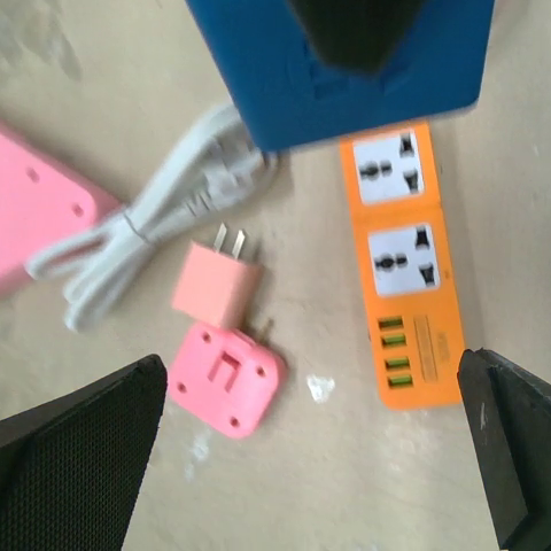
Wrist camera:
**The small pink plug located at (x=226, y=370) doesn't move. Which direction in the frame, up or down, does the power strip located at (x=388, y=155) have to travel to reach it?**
down

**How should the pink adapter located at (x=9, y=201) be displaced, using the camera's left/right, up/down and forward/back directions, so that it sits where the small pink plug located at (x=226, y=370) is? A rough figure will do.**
right: 14 cm, down: 10 cm, back: 1 cm

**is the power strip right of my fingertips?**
yes

